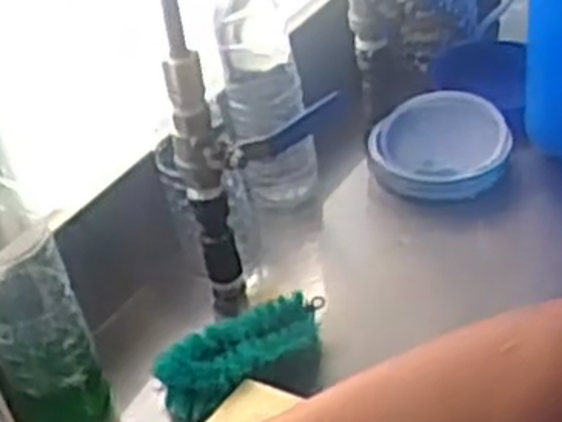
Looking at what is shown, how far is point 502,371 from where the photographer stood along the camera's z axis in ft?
1.376

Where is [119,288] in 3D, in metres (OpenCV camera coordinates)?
(-0.140, 0.068, 0.927)

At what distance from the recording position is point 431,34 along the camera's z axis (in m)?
1.009

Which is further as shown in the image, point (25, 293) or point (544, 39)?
point (544, 39)

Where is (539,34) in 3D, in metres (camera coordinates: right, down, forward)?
(0.210, -0.143, 0.847)

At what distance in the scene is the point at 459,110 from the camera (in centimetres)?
93.1

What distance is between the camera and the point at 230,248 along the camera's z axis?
79.1 cm

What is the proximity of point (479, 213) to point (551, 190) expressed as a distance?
62 millimetres

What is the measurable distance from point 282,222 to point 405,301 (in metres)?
0.132

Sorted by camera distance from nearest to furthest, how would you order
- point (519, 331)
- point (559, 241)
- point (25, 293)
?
point (519, 331) < point (25, 293) < point (559, 241)

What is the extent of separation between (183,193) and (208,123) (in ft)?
0.223

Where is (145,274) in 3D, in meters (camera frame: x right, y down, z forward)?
(-0.116, 0.055, 0.917)

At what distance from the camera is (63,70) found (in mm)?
944

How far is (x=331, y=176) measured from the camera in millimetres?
980

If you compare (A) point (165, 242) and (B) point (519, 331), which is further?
(A) point (165, 242)

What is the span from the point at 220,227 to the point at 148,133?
107 millimetres

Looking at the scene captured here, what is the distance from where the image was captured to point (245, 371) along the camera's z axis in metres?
0.710

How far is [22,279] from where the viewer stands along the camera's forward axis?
65.9 centimetres

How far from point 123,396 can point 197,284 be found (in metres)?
0.112

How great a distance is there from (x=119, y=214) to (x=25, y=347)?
0.188 metres

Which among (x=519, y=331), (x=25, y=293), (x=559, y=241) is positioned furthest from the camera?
(x=559, y=241)

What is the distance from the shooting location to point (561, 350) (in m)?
0.413

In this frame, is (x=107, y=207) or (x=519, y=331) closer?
(x=519, y=331)
